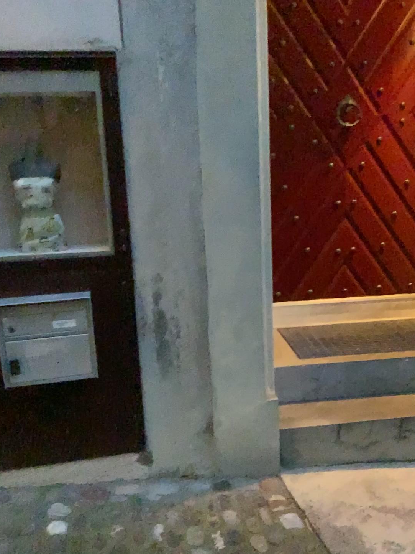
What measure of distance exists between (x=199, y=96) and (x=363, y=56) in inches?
53.7

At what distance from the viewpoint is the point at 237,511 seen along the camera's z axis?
2.23 meters

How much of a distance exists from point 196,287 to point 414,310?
1556 mm

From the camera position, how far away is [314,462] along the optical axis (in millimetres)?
2535

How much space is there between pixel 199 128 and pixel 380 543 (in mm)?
1586

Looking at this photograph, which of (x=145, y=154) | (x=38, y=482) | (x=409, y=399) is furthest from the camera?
(x=409, y=399)

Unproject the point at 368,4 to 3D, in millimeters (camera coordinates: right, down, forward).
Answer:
(821, -1378, 3113)

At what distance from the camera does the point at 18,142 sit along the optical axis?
7.65ft

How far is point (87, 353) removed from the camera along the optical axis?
2244mm

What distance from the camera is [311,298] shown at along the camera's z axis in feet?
11.1

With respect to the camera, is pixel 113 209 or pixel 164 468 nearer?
pixel 113 209

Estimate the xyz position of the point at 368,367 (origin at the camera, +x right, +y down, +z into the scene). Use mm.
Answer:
(749, 419, 2784)

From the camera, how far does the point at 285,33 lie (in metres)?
3.10

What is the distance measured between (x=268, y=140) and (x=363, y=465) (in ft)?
5.42

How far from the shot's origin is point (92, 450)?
238cm

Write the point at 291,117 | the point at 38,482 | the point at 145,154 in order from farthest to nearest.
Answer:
the point at 291,117 → the point at 38,482 → the point at 145,154

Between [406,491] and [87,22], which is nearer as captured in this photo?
[87,22]

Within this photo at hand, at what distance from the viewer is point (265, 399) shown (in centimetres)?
245

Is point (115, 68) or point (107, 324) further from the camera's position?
point (107, 324)

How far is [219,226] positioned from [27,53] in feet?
2.86

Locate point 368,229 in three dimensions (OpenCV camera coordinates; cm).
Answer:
(89, -26, 333)

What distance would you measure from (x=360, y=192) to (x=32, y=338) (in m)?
1.95

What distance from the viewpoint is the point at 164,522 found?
7.07ft
